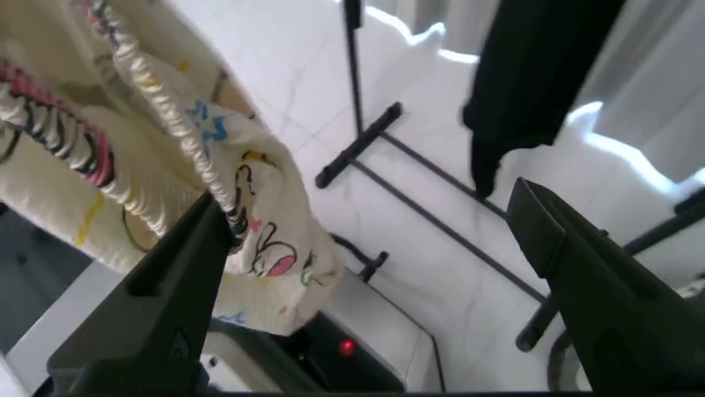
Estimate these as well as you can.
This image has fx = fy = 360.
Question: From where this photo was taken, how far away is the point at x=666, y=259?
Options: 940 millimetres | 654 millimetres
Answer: 940 millimetres

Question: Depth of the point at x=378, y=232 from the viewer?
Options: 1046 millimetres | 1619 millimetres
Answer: 1046 millimetres

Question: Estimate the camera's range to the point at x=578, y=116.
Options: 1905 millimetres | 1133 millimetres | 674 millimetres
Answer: 1133 millimetres

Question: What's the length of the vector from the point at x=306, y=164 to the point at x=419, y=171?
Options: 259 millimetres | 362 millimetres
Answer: 362 millimetres

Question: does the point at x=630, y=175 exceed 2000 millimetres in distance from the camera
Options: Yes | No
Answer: No

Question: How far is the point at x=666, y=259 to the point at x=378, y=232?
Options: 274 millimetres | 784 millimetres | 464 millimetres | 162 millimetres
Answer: 784 millimetres

